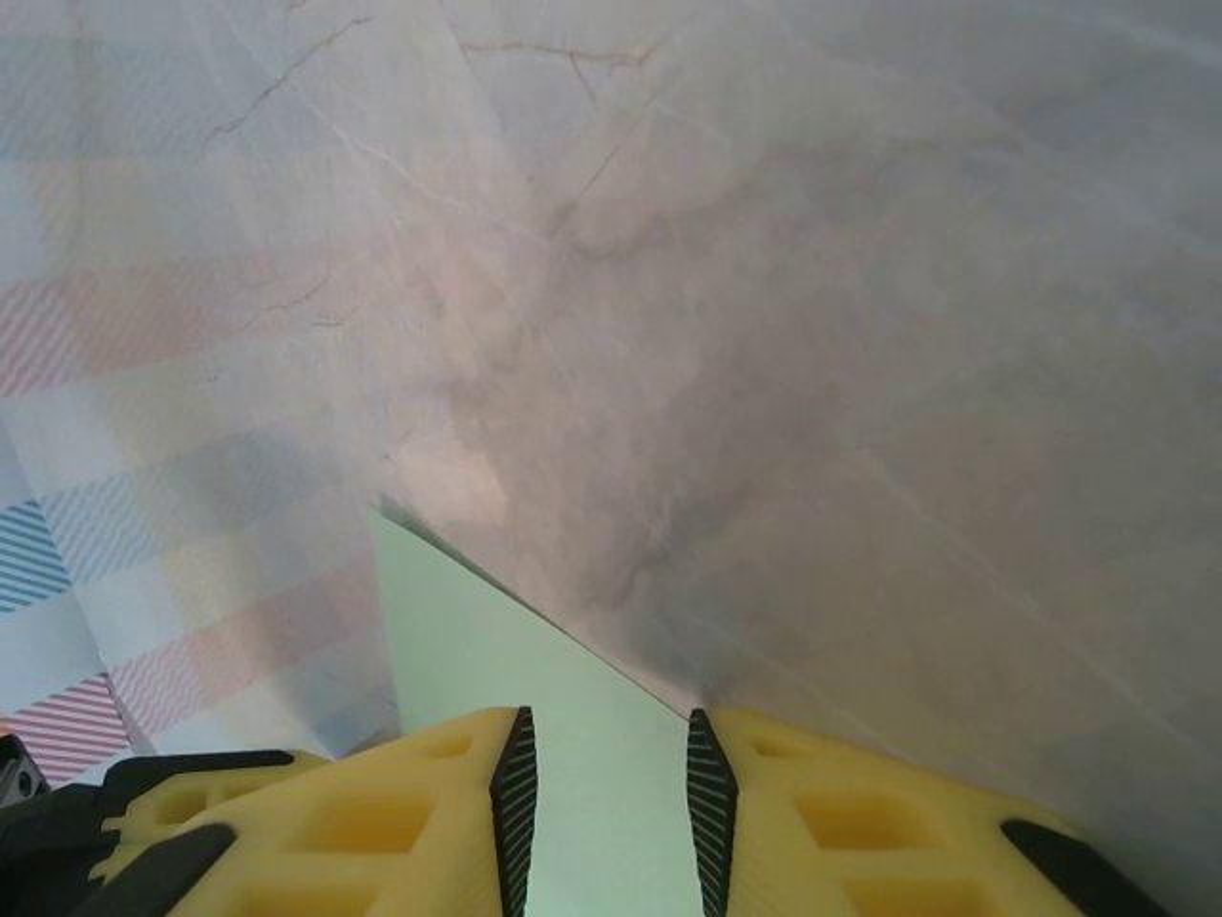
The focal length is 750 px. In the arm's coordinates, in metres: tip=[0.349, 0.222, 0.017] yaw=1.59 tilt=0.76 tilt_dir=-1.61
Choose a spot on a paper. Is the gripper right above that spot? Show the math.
Paper: at (468, 648)
Going straight down, the gripper lands at: (656, 710)
Gap right in the image ≈ -0.043 m
Gap up in the image ≈ -0.012 m (measured in the arm's xy plane; from this camera angle, the point appears above the landing spot)
Image right, in the arm's axes = (cos(yaw), sin(yaw)) = (cos(1.59), sin(1.59)) = (-0.019, 1.000)
Image up, in the arm's axes = (-sin(yaw), cos(yaw)) = (-1.000, -0.019)
Move = gap right × image right + gap up × image up = -0.043 × (-0.019, 1.000) + (-0.012) × (-1.000, -0.019) = (0.013, -0.043) m
Target = tip + move = (0.349, 0.222) + (0.013, -0.043) = (0.362, 0.179) m
Length of the move = √(0.013² + (-0.043)²) = 0.045 m
Lined up (within 0.02 m)? 0.045 ≥ 0.02, so no
